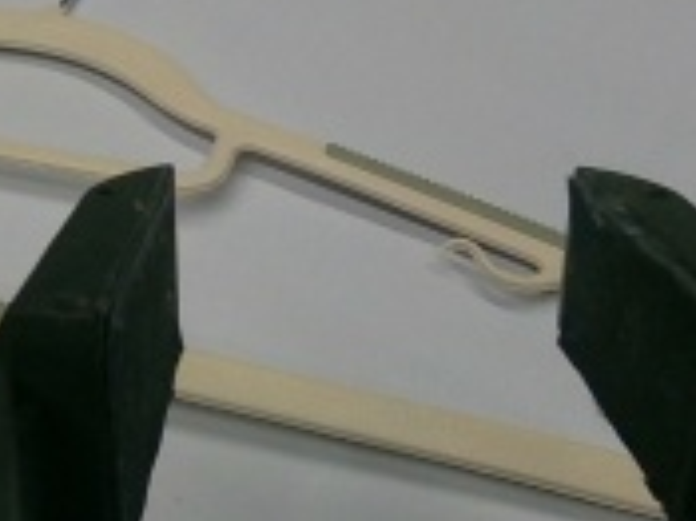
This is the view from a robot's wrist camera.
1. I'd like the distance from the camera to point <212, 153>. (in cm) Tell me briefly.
The camera is separated from point <212, 153> by 24.5 cm.
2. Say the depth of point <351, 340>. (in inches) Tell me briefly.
Seen from the camera, point <351, 340> lies at a depth of 8.2 in.
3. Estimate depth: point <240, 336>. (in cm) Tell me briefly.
Looking through the camera, point <240, 336> is about 20.6 cm away.
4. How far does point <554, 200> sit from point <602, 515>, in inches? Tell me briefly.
From point <602, 515> to point <554, 200> it is 3.7 in.
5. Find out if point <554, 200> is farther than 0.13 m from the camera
yes
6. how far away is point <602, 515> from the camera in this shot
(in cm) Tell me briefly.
Point <602, 515> lies at roughly 18.2 cm from the camera.
